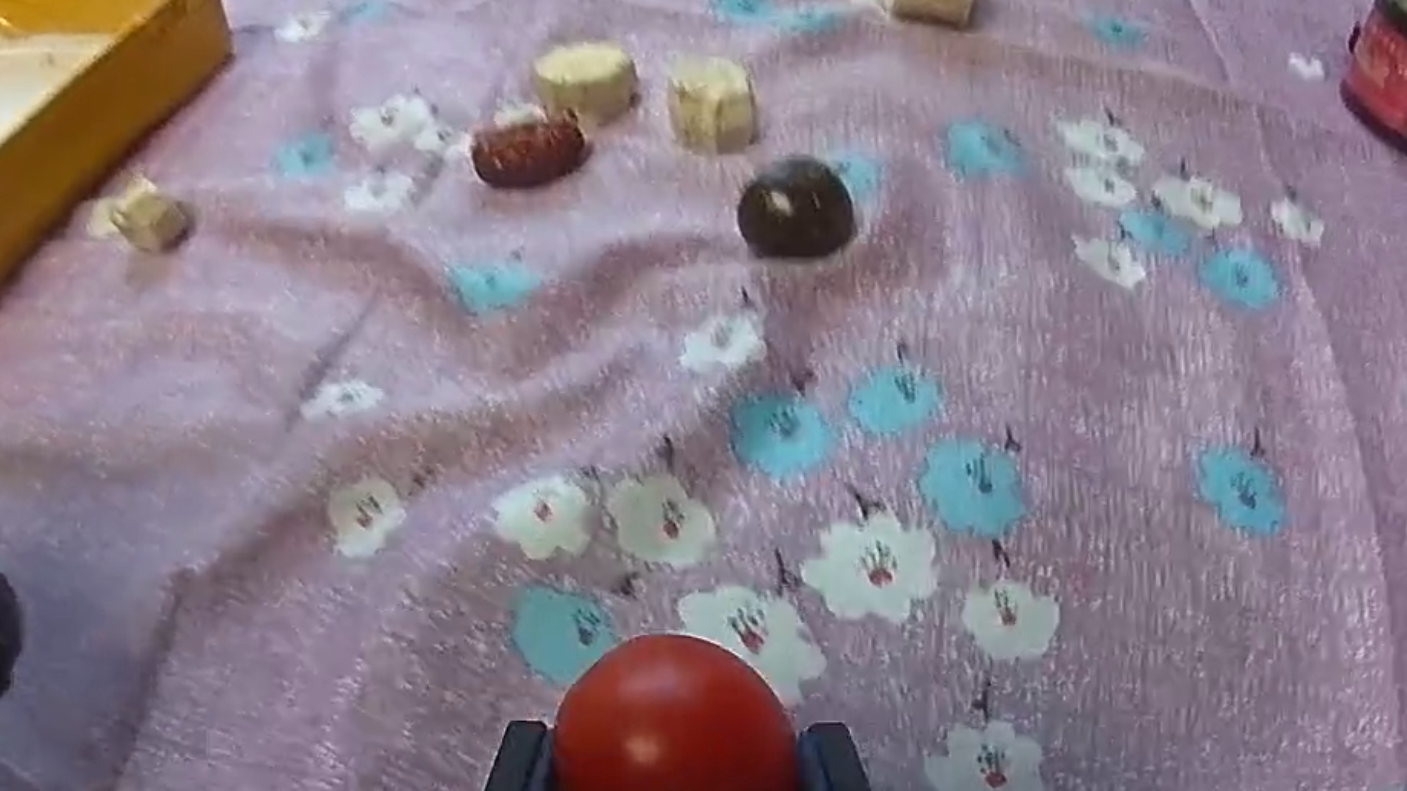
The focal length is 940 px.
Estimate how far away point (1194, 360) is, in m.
0.197
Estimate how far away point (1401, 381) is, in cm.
19.1
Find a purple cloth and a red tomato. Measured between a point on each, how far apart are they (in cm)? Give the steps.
Purple cloth: at (1366, 641), depth ≈ 15.4 cm
Red tomato: at (669, 738), depth ≈ 10.4 cm
Gap in the image plane ≈ 14.5 cm
Depth gap = 15.4 − 10.4 = 5.0 cm
Distance = √(gap in the image plane² + depth gap²) = √(14.5² + 5.0²) = 15.3 cm
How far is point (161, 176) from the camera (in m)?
0.268
